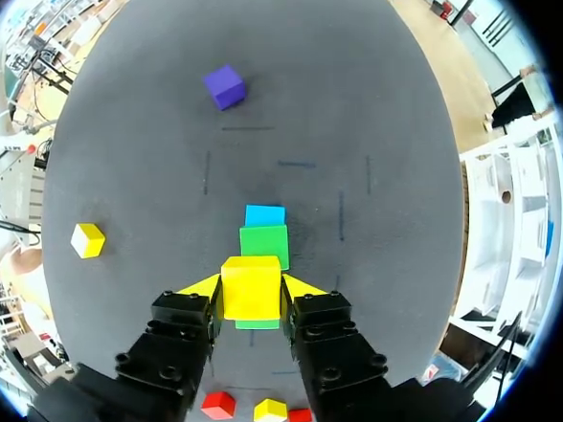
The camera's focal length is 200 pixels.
(1) Need the camera-distance difference: the surface at [145, 318] minus the loose yellow cube near [86, 240]. Report lengths in cm. Number only.
Solution: 3.2
(2) Need the camera-distance difference: the blue cubes near [264, 215] minus the green cubes near [264, 246]. Report lengths in cm. Number only.
Solution: 3.0
(3) Need the camera-distance difference: the desk near [349, 124] minus the purple cube near [225, 87]. Report lengths in cm. Number only.
Solution: 3.8
(4) How distant is the purple cube near [225, 87] from the green cubes near [264, 246] (cm)? Number only.
Solution: 14.7
(5) I want to know how far the surface at [137, 116] is from the camera. Report lengths in cm. Number only.
Solution: 17.8
